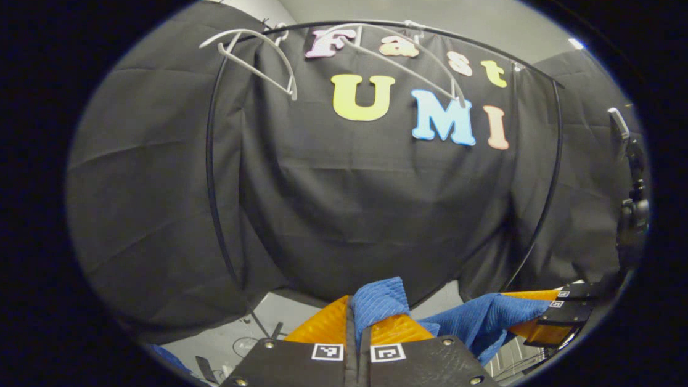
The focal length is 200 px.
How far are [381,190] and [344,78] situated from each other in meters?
0.704

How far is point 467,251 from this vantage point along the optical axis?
3.178 ft

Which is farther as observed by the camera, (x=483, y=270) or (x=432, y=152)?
(x=483, y=270)

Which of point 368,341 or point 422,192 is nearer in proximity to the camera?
point 368,341

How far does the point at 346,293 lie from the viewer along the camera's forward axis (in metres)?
0.961

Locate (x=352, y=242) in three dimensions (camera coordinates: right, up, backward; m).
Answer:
(0.039, -0.267, -0.919)

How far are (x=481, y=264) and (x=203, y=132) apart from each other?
1.805m

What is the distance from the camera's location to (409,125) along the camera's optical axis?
2.833 ft

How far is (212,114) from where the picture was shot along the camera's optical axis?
36.7cm

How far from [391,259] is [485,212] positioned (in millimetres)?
625

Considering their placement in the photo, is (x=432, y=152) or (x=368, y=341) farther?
(x=432, y=152)

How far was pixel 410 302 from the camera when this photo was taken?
982 millimetres

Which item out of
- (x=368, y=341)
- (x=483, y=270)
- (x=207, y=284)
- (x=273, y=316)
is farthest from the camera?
(x=483, y=270)

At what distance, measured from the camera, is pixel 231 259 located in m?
0.844

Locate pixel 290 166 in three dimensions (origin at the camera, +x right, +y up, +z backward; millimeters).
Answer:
(-259, 149, -913)

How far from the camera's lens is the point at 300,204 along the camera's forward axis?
937 mm

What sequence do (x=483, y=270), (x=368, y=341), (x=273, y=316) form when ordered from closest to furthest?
(x=368, y=341)
(x=273, y=316)
(x=483, y=270)

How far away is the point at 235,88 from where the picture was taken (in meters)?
0.817

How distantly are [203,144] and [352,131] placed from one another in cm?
72.6

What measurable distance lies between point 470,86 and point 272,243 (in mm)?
1529

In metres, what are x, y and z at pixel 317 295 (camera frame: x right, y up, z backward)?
(-0.159, -0.671, -0.999)

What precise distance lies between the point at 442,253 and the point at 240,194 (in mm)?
1159

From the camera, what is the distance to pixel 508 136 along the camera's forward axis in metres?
0.808
